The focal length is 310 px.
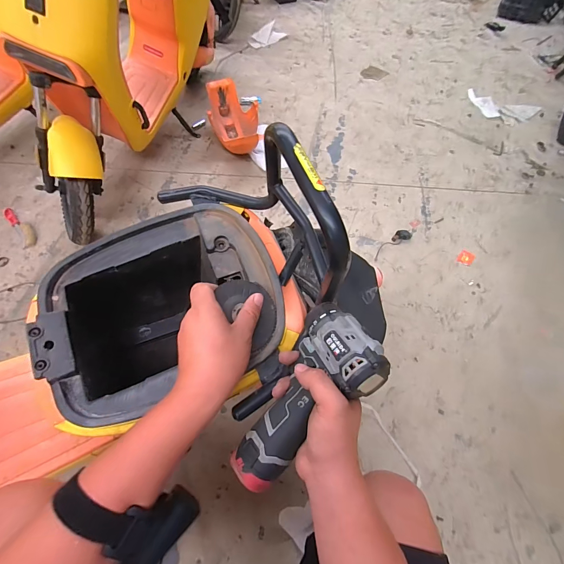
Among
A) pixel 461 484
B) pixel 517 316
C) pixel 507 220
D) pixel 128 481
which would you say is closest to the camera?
pixel 128 481

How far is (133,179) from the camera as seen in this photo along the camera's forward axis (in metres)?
1.428

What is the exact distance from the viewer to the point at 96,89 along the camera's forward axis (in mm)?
900

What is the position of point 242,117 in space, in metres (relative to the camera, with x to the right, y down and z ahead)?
(-0.195, -0.821, 1.542)

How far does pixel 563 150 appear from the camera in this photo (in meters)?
1.677

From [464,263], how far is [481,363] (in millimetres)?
396

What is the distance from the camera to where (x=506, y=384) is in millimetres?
1032

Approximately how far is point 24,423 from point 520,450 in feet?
4.152

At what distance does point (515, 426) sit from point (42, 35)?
1.709 meters

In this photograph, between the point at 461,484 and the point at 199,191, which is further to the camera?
the point at 461,484

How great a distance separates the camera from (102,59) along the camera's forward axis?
2.847ft

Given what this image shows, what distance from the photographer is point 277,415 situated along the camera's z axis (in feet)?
1.088

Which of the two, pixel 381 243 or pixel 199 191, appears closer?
pixel 199 191

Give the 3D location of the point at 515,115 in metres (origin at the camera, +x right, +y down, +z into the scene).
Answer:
(1.409, -1.004, 1.856)

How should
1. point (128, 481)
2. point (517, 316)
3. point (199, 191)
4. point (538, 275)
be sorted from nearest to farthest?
point (128, 481) < point (199, 191) < point (517, 316) < point (538, 275)

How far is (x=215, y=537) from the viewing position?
75.7cm

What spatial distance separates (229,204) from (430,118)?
1805mm

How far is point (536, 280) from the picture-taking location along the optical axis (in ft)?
4.076

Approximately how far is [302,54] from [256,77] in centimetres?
48.1

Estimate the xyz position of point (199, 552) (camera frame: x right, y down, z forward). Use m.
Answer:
(-0.194, 0.641, 0.743)

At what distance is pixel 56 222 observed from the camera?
1260 mm

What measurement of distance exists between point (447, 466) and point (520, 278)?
2.684 feet

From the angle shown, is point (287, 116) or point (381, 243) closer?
point (381, 243)
